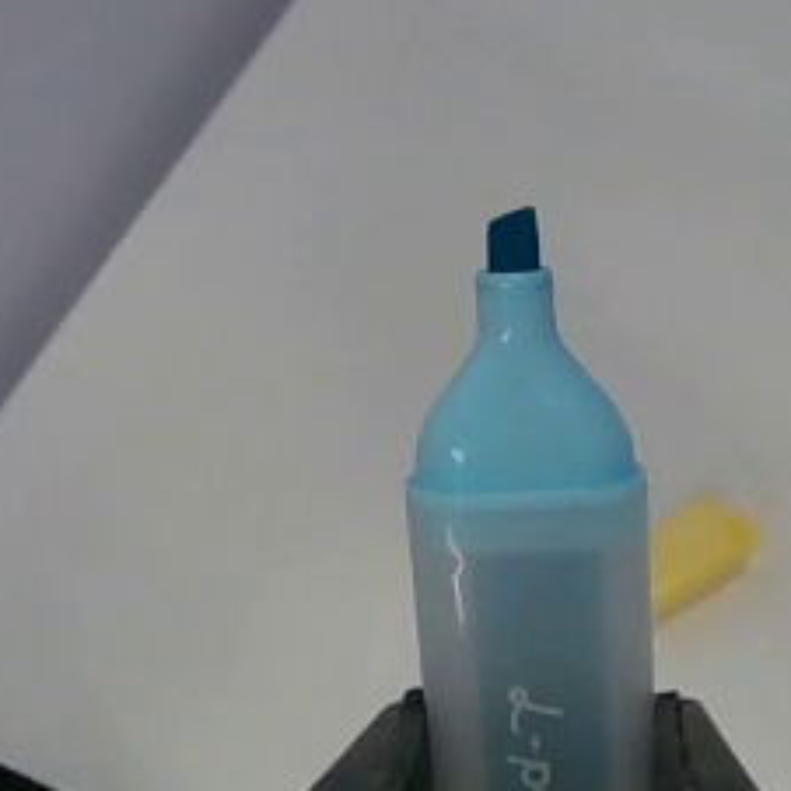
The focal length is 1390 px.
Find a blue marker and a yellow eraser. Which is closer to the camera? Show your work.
Blue marker: at (526, 495), depth: about 12.9 cm
Yellow eraser: at (705, 544), depth: about 39.1 cm
Depths: 12.9 < 39.1
Answer: blue marker
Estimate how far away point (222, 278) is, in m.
0.545
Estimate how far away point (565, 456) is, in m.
0.130
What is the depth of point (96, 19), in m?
0.560
